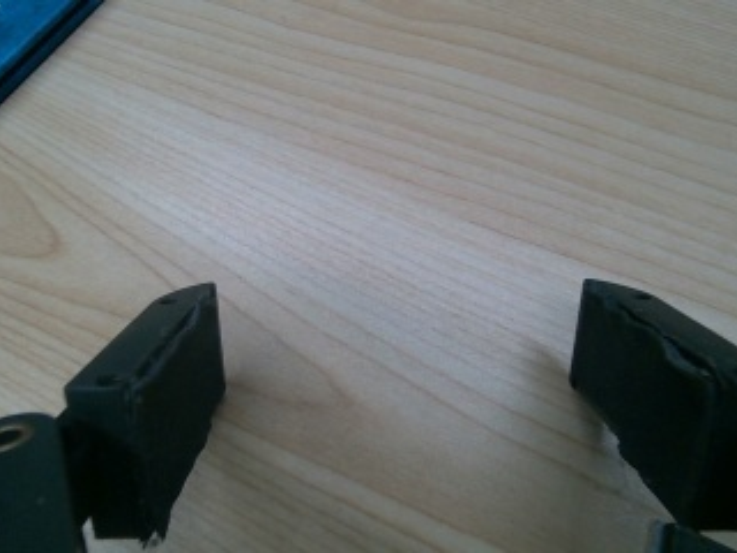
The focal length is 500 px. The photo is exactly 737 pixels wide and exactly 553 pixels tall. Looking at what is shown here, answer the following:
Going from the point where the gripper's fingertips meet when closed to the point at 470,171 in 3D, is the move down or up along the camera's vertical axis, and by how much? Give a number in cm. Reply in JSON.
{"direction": "up", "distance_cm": 3.4}

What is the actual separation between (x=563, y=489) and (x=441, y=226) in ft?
0.208

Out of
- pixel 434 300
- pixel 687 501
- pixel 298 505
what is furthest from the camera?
pixel 434 300

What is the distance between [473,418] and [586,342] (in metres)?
0.029

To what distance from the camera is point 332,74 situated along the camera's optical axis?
0.152 metres

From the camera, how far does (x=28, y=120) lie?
14.0 centimetres

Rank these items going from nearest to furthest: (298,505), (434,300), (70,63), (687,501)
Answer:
1. (687,501)
2. (298,505)
3. (434,300)
4. (70,63)

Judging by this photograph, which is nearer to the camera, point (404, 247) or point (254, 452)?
point (254, 452)

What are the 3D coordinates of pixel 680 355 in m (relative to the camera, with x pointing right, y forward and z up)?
(0.041, 0.066, -0.010)

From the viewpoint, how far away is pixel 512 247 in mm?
123

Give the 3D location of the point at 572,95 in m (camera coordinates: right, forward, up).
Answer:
(0.060, 0.149, 0.054)

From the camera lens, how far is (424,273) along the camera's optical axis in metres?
0.118

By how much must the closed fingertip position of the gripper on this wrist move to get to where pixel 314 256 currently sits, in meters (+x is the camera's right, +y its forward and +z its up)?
(-0.019, 0.007, 0.011)

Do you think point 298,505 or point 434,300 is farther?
point 434,300

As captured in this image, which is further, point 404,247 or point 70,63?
point 70,63

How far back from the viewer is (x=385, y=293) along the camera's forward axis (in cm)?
11.5

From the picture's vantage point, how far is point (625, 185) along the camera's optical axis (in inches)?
5.23

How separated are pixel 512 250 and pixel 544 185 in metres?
0.023

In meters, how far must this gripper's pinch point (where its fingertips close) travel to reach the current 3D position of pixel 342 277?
0.015

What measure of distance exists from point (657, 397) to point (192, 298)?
71 mm

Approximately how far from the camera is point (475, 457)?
9.8 centimetres

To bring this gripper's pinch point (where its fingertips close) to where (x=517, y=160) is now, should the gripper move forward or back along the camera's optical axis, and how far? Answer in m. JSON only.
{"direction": "forward", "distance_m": 0.024}

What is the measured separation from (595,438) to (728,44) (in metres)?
0.141

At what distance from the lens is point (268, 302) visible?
11.3 cm

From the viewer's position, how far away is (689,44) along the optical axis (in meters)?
0.162

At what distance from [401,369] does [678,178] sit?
0.304ft

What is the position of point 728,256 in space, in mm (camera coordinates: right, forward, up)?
(87, 123, 5)
